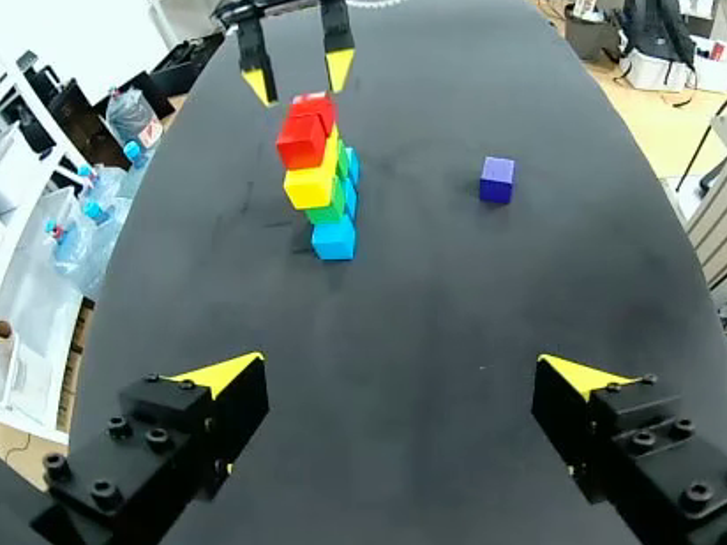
Listing the purple cube seen at (496, 182) and the yellow cube seen at (307, 186) by position from left to right, someone accidentally reversed the order. Which ended up last, the yellow cube seen at (307, 186) or the purple cube seen at (496, 182)? Answer: The yellow cube
To set a block down between the purple cube seen at (496, 182) and the yellow cube seen at (307, 186) in the image, which side of the yellow cube seen at (307, 186) should it go on, right or left? Answer: Right
